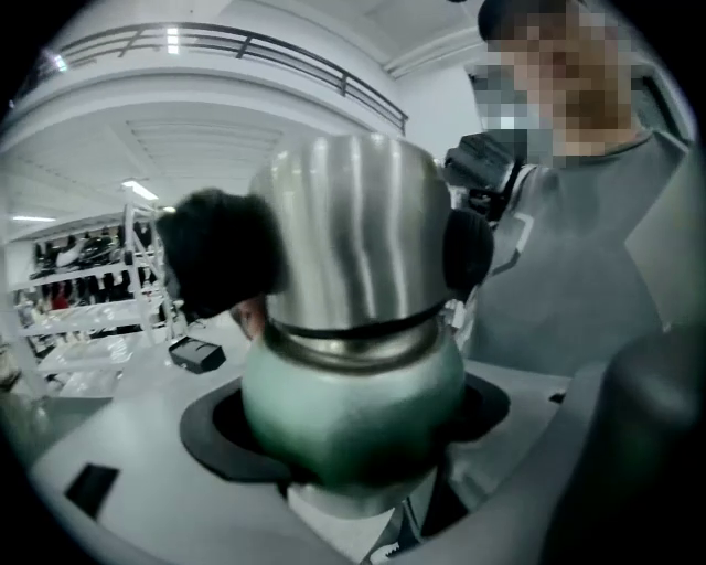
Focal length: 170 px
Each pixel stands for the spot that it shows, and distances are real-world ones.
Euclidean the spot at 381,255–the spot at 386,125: 98.9 inches.
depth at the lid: 3.2 inches.
